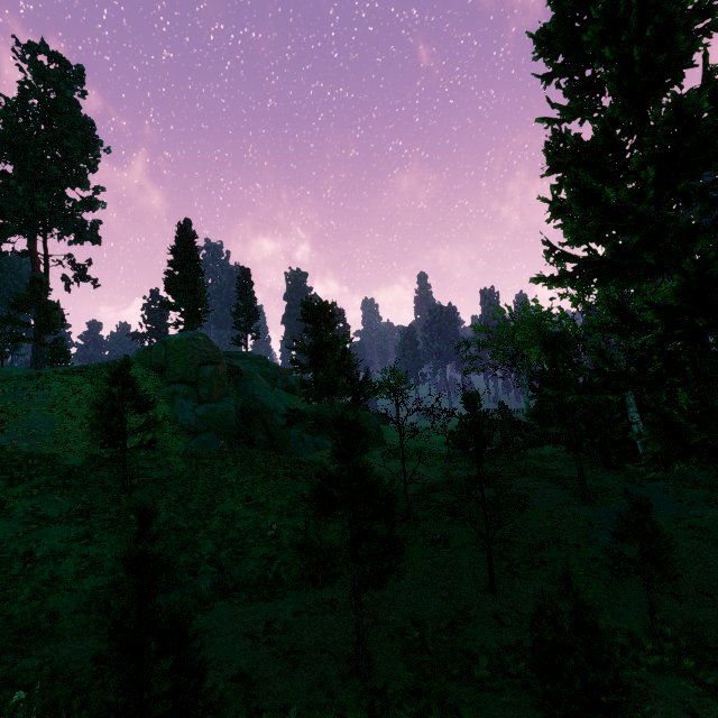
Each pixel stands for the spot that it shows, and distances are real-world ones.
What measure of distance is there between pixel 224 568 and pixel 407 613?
6544 millimetres

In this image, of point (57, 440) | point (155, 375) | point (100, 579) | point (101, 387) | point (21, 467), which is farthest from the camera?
point (155, 375)

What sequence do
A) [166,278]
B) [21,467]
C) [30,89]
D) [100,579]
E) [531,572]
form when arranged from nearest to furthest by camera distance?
[100,579]
[531,572]
[21,467]
[166,278]
[30,89]

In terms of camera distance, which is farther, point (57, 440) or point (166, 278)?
point (166, 278)

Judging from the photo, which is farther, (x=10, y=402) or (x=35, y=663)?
(x=10, y=402)

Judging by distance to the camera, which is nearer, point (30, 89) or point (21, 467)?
point (21, 467)

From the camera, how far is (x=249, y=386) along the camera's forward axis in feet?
113

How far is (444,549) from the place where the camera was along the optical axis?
15328mm

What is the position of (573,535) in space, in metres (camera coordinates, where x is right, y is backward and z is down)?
(9.06, -15.13, 7.45)

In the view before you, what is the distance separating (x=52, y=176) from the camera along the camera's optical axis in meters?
43.2

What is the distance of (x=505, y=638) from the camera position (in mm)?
9773

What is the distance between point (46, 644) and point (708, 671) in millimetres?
16493

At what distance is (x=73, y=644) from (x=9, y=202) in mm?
50233

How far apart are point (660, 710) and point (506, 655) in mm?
3028

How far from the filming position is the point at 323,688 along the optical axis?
7.97 m

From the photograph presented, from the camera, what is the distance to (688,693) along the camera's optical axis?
794 cm

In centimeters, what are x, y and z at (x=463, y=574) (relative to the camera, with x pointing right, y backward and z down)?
(391, -1339, 806)

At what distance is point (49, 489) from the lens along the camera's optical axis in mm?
15508

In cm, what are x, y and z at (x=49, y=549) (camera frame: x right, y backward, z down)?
(-1090, -1266, 671)

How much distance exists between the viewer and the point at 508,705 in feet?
25.3

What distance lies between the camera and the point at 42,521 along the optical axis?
1377cm

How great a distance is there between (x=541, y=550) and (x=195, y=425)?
24695 millimetres

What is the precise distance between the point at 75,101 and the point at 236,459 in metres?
53.2
